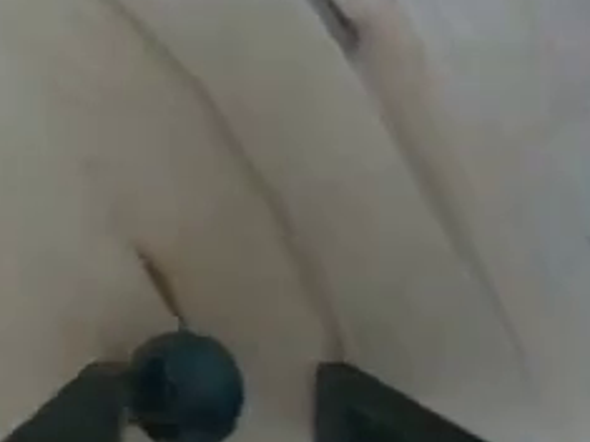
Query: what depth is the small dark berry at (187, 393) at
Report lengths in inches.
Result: 3.9 in from the camera.
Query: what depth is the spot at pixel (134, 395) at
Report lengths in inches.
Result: 3.9 in from the camera.
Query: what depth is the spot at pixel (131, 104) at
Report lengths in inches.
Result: 3.8 in from the camera.
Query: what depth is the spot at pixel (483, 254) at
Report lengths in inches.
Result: 4.3 in from the camera.
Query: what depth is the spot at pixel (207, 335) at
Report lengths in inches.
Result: 4.0 in from the camera.
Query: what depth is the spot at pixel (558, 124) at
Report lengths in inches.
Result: 4.2 in from the camera.
